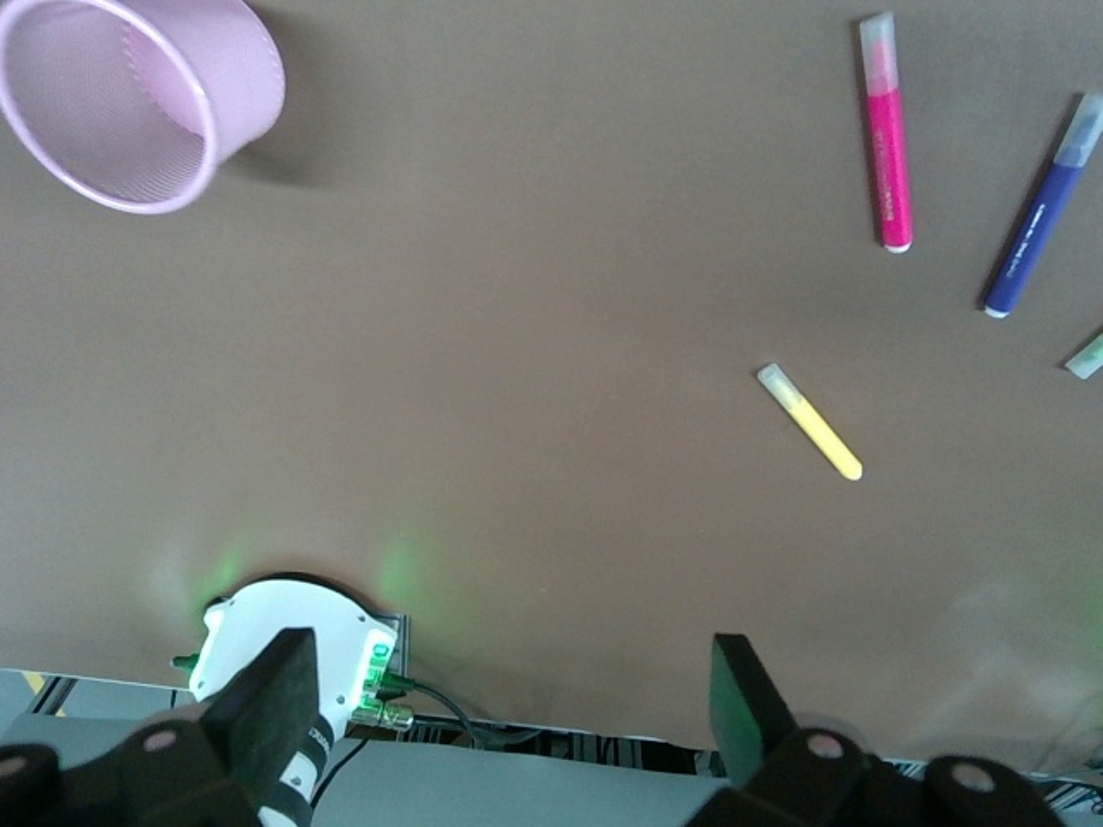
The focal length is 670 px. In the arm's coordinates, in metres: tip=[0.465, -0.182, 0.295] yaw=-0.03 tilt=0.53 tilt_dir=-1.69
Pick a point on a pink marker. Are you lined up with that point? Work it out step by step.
Pink marker: pixel (886, 136)
Spot straight below the gripper: (561, 237)
Gap right in the image ≈ 0.179 m
Gap up in the image ≈ 0.061 m
Image right, in the arm's axes = (cos(yaw), sin(yaw)) = (cos(-0.03), sin(-0.03)) = (1.000, -0.030)
Image up, in the arm's axes = (-sin(yaw), cos(yaw)) = (0.030, 1.000)
Move = gap right * image right + gap up * image up = 0.179 * (1.000, -0.030) + 0.061 * (0.030, 1.000) = (0.181, 0.056) m
Target = tip + move = (0.465, -0.182) + (0.181, 0.056) = (0.646, -0.126) m
Distance to move = sqrt(0.181^2 + 0.056^2) = 0.189 m
Lined up (within 0.02 m)? 0.189 >= 0.02, so no
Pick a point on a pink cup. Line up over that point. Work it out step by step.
Pink cup: pixel (140, 95)
Spot straight below the gripper: (561, 237)
Gap right in the image ≈ -0.227 m
Gap up in the image ≈ 0.086 m
Image right, in the arm's axes = (cos(yaw), sin(yaw)) = (cos(-0.03), sin(-0.03)) = (1.000, -0.030)
Image up, in the arm's axes = (-sin(yaw), cos(yaw)) = (0.030, 1.000)
Move = gap right * image right + gap up * image up = -0.227 * (1.000, -0.030) + 0.086 * (0.030, 1.000) = (-0.224, 0.093) m
Target = tip + move = (0.465, -0.182) + (-0.224, 0.093) = (0.241, -0.089) m
Distance to move = sqrt((-0.224)^2 + 0.093^2) = 0.243 m
Lined up before moving (within 0.02 m)? 0.243 >= 0.02, so no
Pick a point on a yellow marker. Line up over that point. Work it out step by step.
Yellow marker: pixel (810, 424)
Spot straight below the gripper: (561, 237)
Gap right in the image ≈ 0.181 m
Gap up in the image ≈ -0.142 m
Image right, in the arm's axes = (cos(yaw), sin(yaw)) = (cos(-0.03), sin(-0.03)) = (1.000, -0.030)
Image up, in the arm's axes = (-sin(yaw), cos(yaw)) = (0.030, 1.000)
Move = gap right * image right + gap up * image up = 0.181 * (1.000, -0.030) + (-0.142) * (0.030, 1.000) = (0.177, -0.147) m
Target = tip + move = (0.465, -0.182) + (0.177, -0.147) = (0.642, -0.329) m
Distance to move = sqrt(0.177^2 + (-0.147)^2) = 0.230 m
Lined up before moving (within 0.02 m)? 0.230 >= 0.02, so no
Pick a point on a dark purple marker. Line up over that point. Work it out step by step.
Dark purple marker: pixel (1038, 205)
Spot straight below the gripper: (561, 237)
Gap right in the image ≈ 0.278 m
Gap up in the image ≈ 0.022 m
Image right, in the arm's axes = (cos(yaw), sin(yaw)) = (cos(-0.03), sin(-0.03)) = (1.000, -0.030)
Image up, in the arm's axes = (-sin(yaw), cos(yaw)) = (0.030, 1.000)
Move = gap right * image right + gap up * image up = 0.278 * (1.000, -0.030) + 0.022 * (0.030, 1.000) = (0.279, 0.014) m
Target = tip + move = (0.465, -0.182) + (0.279, 0.014) = (0.744, -0.168) m
Distance to move = sqrt(0.279^2 + 0.014^2) = 0.279 m
Lined up before moving (within 0.02 m)? 0.279 >= 0.02, so no
